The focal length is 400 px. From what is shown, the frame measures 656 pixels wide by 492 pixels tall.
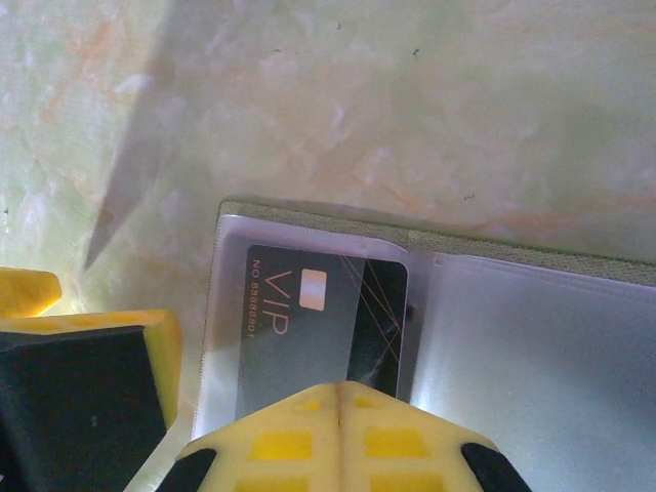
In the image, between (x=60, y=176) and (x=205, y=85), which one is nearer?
(x=205, y=85)

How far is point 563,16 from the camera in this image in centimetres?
9.3

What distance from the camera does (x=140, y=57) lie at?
6.94 inches

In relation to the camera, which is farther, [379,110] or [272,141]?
[272,141]

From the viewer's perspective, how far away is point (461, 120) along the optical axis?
0.343 feet

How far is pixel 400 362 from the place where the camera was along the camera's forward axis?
113 mm

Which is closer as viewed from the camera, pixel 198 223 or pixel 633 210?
pixel 633 210

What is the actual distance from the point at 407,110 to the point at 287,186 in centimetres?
4.6

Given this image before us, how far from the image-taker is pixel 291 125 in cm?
13.3

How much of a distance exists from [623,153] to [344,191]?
70 millimetres

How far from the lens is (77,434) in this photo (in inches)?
3.82

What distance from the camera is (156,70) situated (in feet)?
0.560

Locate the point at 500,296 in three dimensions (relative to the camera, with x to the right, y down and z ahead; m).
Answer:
(0.043, 0.013, 0.100)

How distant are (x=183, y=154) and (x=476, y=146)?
114mm

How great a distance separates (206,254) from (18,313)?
0.360 feet

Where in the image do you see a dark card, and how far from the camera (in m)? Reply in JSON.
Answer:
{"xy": [308, 328], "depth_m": 0.129}

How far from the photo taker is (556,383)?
0.306ft

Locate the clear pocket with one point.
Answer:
(308, 308)

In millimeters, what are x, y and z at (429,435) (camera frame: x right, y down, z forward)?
(17, 32, 67)
